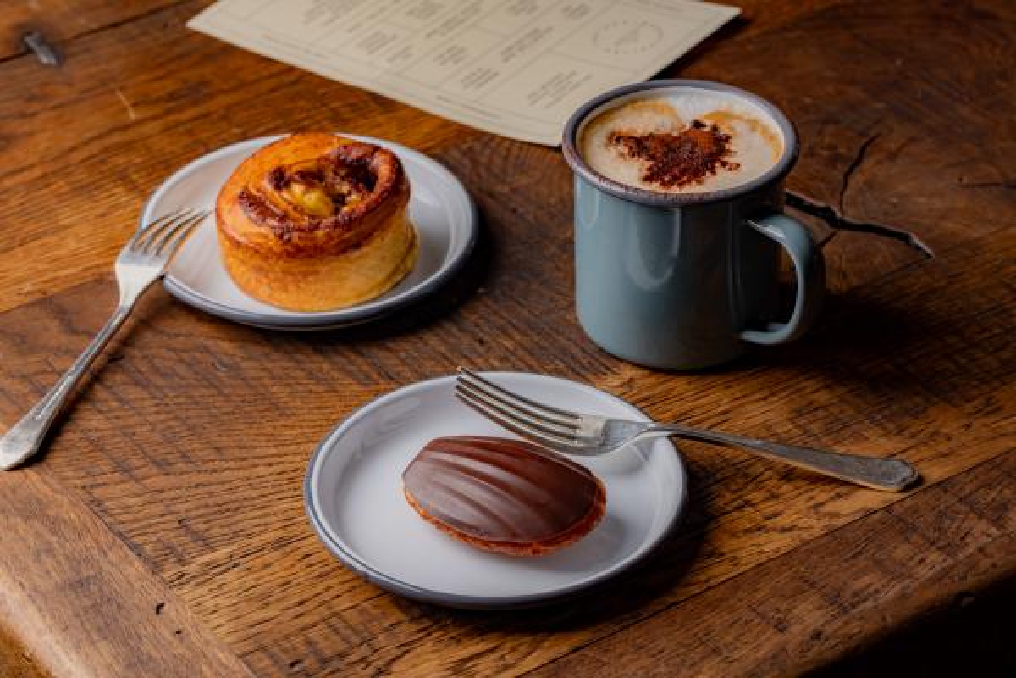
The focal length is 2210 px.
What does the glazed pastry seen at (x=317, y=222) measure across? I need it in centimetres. 8 centimeters
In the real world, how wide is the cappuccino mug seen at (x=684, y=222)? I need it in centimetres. 8 centimeters
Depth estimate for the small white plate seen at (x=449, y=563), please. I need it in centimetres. 78 centimeters
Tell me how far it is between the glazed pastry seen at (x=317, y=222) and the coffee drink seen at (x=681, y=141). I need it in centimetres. 15 centimeters
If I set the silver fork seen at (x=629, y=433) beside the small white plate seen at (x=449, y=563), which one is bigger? the silver fork
